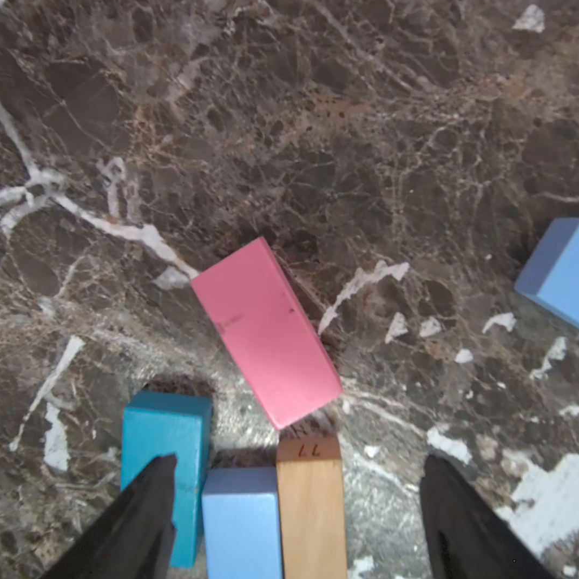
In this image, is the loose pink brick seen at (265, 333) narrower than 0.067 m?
Yes

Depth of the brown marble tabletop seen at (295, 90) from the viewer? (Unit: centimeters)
Approximately 13.2 cm

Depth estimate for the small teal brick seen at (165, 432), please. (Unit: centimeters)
Approximately 13.4 cm

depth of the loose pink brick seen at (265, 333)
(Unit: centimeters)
Approximately 12.8 cm

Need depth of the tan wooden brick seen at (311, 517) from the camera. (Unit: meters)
Approximately 0.136 m

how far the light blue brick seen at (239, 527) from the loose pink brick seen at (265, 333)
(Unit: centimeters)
Approximately 7.3 cm

